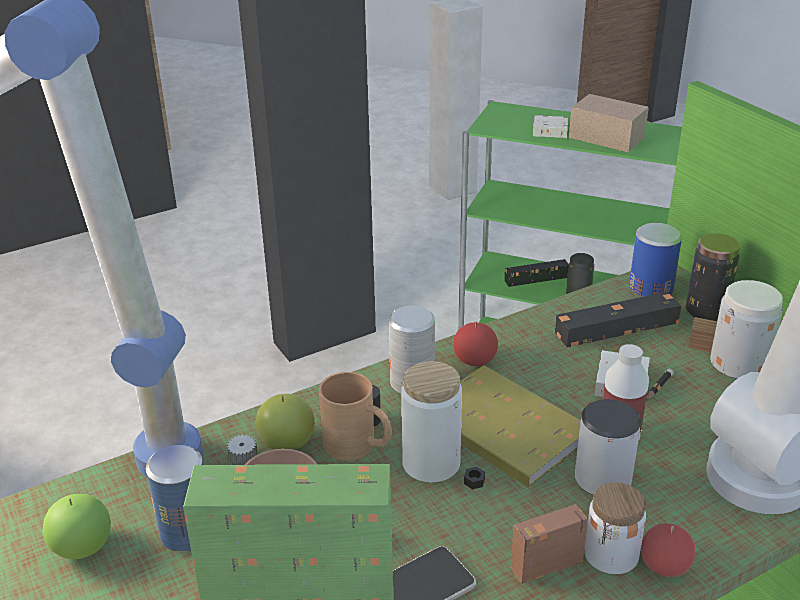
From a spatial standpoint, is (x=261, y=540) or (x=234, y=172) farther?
(x=234, y=172)

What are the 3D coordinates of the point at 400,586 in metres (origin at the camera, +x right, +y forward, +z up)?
(0.001, 1.166, -0.334)

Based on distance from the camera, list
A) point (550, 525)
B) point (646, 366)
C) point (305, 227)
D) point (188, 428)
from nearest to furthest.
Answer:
point (550, 525)
point (188, 428)
point (646, 366)
point (305, 227)

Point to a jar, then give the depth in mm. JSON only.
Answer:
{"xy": [615, 528], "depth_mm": 1143}

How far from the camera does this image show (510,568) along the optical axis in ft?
3.93

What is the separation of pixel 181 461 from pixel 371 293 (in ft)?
6.31

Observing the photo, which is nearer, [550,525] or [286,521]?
[286,521]

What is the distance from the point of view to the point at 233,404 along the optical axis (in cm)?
288.9

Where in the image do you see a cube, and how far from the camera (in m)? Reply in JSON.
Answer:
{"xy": [702, 334], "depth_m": 1.537}

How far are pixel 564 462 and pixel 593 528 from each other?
19.0 centimetres

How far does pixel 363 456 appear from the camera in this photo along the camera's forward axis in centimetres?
136.2

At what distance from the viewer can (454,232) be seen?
369.9 cm

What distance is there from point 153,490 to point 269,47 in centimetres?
159.2

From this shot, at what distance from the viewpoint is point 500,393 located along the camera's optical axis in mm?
1440

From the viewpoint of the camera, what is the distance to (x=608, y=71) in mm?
4278

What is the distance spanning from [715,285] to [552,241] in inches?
81.59

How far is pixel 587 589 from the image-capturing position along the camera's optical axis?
1.17 metres

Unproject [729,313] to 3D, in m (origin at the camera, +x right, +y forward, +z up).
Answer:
(0.476, 1.445, -0.020)

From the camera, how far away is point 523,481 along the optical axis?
4.303 ft
